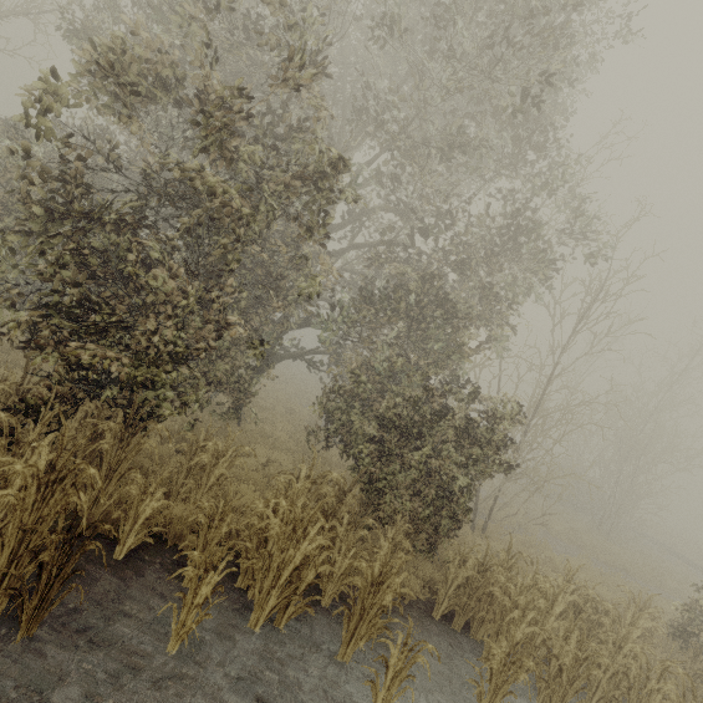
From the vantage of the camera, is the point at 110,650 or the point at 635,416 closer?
the point at 110,650

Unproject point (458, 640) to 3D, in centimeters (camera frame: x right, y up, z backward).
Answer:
(193, -522, -735)

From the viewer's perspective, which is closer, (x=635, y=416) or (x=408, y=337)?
(x=408, y=337)

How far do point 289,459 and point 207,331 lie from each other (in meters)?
6.64

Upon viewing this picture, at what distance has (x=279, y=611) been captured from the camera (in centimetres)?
560

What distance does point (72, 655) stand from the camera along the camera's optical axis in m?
3.98

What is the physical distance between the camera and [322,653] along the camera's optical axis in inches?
218

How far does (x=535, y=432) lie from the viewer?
12464mm

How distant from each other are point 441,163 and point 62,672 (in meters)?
12.3

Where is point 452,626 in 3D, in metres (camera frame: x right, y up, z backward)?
(1.88, -5.16, -7.61)

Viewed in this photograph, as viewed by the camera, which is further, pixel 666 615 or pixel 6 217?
pixel 666 615

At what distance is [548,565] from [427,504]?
7.50 m

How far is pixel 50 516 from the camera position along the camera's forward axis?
3.95 m

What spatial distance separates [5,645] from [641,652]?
28.1 feet

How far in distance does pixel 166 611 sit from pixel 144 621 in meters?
0.31

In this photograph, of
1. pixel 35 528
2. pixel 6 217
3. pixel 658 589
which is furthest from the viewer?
pixel 658 589

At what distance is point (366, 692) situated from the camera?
5252 millimetres

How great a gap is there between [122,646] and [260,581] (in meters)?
1.74

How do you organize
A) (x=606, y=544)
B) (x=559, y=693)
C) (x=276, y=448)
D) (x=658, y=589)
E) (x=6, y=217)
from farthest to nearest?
(x=606, y=544)
(x=658, y=589)
(x=276, y=448)
(x=6, y=217)
(x=559, y=693)

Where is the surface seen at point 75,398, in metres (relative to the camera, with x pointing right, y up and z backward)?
(-3.87, -0.66, -5.51)

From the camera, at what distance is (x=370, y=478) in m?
9.14

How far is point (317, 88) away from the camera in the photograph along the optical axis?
6.10m

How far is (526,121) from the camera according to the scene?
9.97 meters
